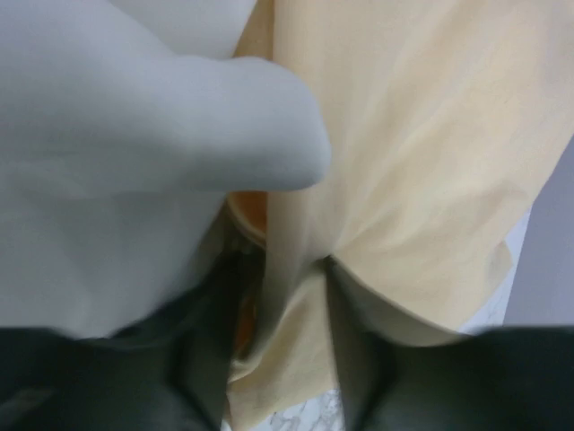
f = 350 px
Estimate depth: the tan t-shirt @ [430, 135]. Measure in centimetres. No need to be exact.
15 cm
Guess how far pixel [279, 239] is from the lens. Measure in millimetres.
114 mm
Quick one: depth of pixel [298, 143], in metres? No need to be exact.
0.08 m
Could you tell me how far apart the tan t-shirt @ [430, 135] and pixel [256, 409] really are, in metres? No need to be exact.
0.14 m
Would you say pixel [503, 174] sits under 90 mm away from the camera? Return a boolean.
false
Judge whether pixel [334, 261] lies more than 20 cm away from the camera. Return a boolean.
false
